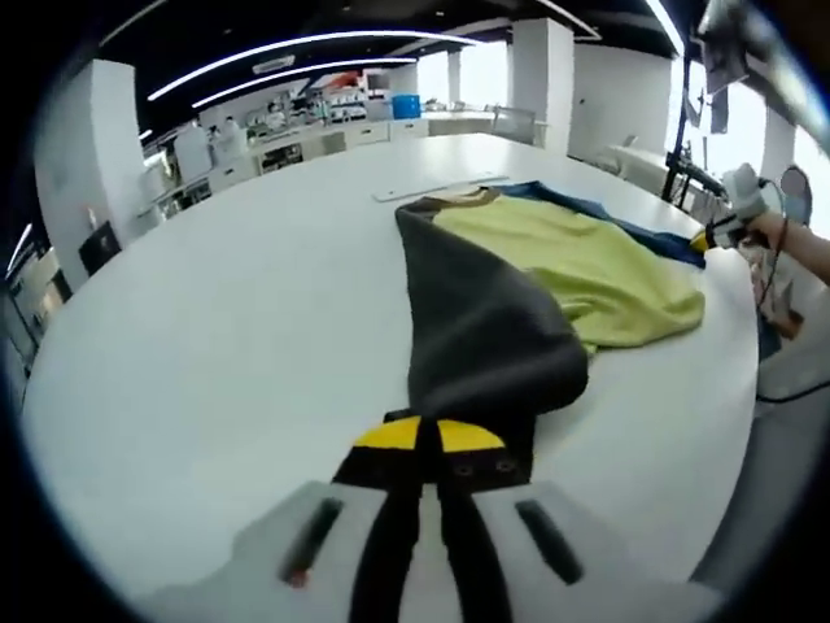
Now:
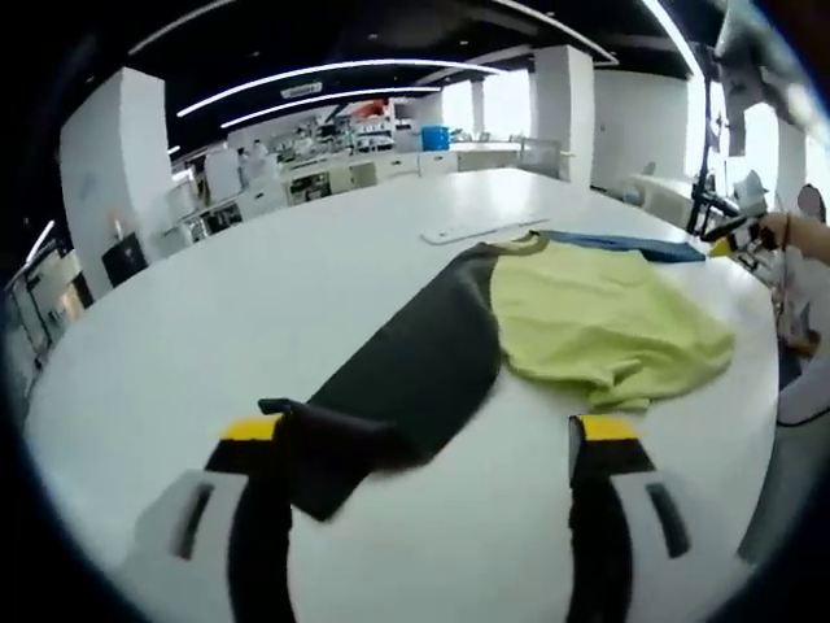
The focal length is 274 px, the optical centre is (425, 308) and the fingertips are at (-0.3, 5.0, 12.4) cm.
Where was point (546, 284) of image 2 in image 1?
[492, 235]
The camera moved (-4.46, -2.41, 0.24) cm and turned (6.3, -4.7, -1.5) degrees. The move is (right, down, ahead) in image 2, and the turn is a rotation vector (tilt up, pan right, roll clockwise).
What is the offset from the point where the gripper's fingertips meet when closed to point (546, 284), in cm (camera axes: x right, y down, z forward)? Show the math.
Match in image 1: (492, 235)
Lens distortion: too large to triangulate
Estimated depth ≈ 32.6 cm
Right of the camera ≈ 15.6 cm
Down from the camera ≈ -3.0 cm
From the fingertips = (right, down, depth) - fingertips = (15.6, -3.0, 32.6) - (-0.3, 5.0, 12.4) = (15.9, -8.0, 20.2) cm
Is that point where the fingertips would close? no
